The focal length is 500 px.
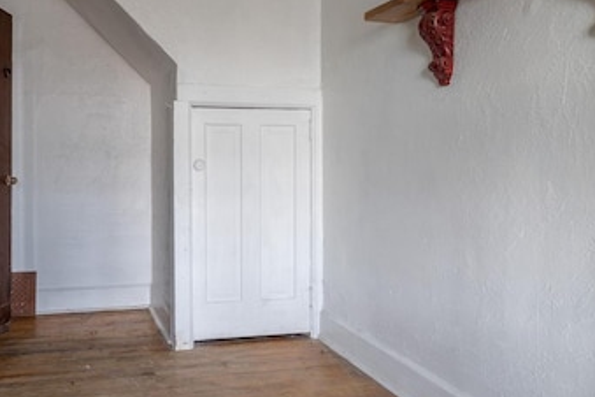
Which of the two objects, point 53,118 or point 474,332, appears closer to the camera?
point 474,332

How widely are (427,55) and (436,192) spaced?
60 centimetres

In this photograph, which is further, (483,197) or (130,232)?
(130,232)

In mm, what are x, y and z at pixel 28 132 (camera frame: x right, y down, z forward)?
(-1970, -480, 3355)

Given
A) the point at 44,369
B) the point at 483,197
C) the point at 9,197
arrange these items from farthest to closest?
the point at 9,197 > the point at 44,369 > the point at 483,197

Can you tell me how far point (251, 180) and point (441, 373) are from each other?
4.71 ft

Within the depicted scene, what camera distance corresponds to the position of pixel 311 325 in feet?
10.8

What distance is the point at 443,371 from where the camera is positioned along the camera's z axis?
230 cm

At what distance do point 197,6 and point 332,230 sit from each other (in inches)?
62.3

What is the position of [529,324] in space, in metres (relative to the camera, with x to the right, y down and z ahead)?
(0.76, 0.41, 1.91)

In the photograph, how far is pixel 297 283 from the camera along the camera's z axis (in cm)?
325

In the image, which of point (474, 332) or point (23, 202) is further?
point (23, 202)

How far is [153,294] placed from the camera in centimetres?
368

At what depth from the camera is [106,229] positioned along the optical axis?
142 inches

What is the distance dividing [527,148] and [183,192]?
5.88ft

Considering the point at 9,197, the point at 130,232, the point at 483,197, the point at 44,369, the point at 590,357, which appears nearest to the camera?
the point at 590,357

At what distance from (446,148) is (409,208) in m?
0.36

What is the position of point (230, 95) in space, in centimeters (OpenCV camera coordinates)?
(-41, -62, 296)

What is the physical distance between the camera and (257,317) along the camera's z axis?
3.16 metres

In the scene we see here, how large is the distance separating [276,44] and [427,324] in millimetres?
1785

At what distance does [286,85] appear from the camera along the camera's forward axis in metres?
3.12

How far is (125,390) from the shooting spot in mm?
2405

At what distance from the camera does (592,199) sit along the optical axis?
1.68 meters
